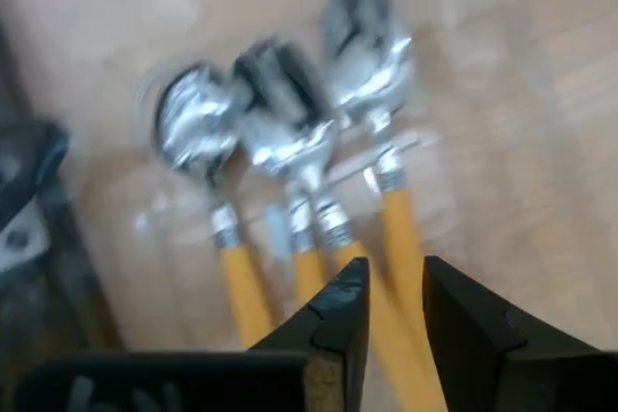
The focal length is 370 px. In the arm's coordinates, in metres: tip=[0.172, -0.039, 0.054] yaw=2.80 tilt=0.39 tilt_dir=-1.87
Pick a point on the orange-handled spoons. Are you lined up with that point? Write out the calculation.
Orange-handled spoons: at (292, 136)
Going straight down, the gripper lands at: (380, 254)
Error right in the image: about -0.043 m
Error up in the image: about 0.058 m
Image right, in the arm's axes = (cos(yaw), sin(yaw)) = (cos(2.80), sin(2.80)) = (-0.942, 0.335)
Image up, in the arm's axes = (-sin(yaw), cos(yaw)) = (-0.335, -0.942)
Move = error right * image right + error up * image up = -0.043 * (-0.942, 0.335) + 0.058 * (-0.335, -0.942) = (0.021, -0.069) m
Target = tip + move = (0.172, -0.039) + (0.021, -0.069) = (0.193, -0.108) m
Distance to move = sqrt(0.021^2 + (-0.069)^2) = 0.072 m
Lined up (within 0.02 m)? 0.072 >= 0.02, so no
